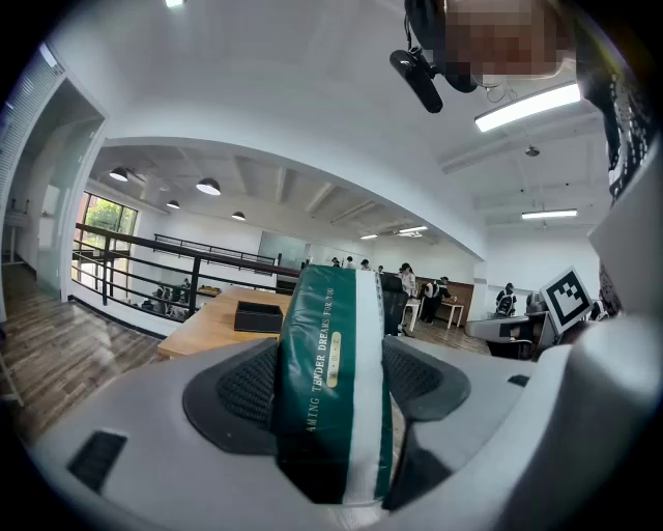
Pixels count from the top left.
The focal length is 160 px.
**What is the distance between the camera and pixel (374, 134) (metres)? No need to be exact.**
around 1.86m

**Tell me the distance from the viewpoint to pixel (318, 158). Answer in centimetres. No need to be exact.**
around 157cm

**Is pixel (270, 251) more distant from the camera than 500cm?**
yes

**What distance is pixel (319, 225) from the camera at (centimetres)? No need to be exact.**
around 705cm

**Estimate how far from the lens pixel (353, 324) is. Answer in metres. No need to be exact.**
around 0.09m

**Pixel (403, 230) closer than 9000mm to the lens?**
yes

